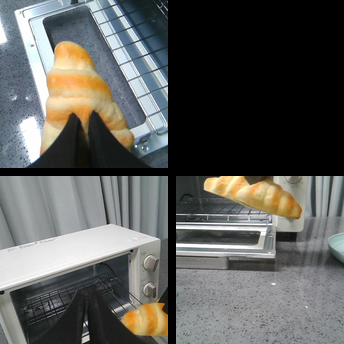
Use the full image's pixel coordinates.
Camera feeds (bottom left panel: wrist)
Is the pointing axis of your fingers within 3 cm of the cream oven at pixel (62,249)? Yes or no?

no

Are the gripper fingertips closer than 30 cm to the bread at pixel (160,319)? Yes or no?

yes

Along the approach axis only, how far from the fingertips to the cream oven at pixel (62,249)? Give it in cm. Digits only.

27.4

